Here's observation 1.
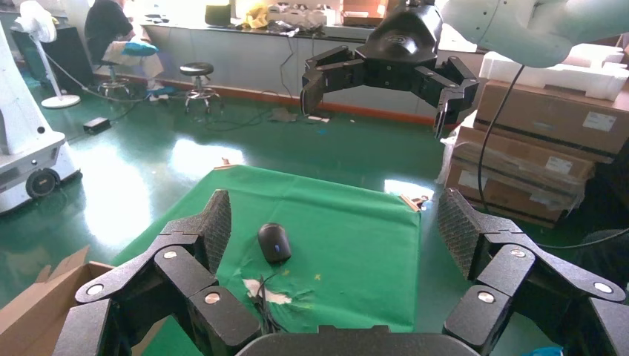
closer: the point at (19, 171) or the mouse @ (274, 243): the mouse @ (274, 243)
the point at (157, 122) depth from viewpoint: 2.9 m
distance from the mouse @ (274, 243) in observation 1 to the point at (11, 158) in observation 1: 1.9 m
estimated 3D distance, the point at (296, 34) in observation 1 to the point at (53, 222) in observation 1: 2.3 m
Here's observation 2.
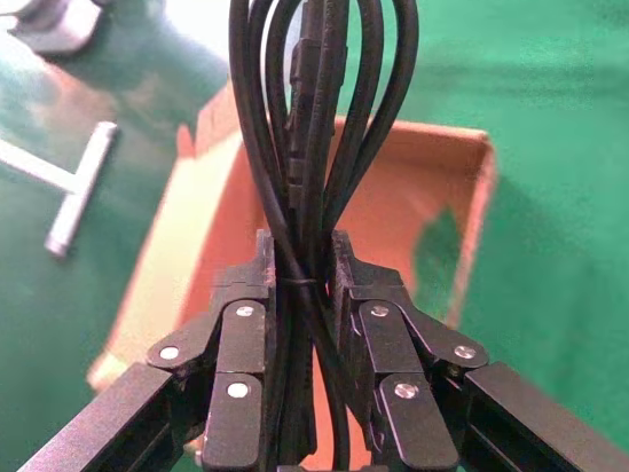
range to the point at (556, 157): 0.3 m
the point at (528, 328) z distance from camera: 0.3 m
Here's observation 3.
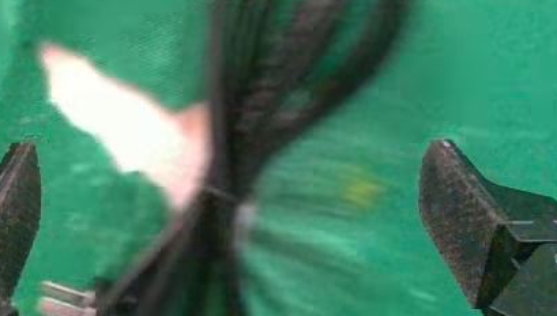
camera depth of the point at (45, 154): 0.2 m
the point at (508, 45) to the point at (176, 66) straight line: 0.1 m
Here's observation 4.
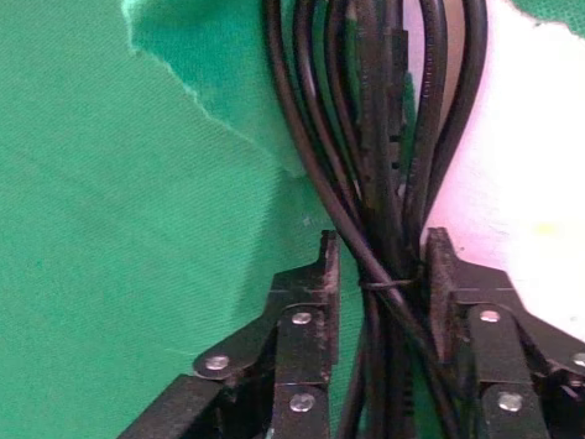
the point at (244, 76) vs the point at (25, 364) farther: the point at (25, 364)
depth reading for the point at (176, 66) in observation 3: 0.2 m
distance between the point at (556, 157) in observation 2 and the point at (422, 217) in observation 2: 0.1 m
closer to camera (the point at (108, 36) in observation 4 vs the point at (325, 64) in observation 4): the point at (325, 64) in observation 4
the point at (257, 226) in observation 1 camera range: 0.7 m
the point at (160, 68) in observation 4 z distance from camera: 0.2 m
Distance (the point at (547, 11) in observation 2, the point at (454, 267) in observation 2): 0.2 m
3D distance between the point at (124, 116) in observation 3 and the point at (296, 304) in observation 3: 0.1 m
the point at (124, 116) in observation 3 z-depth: 0.2 m
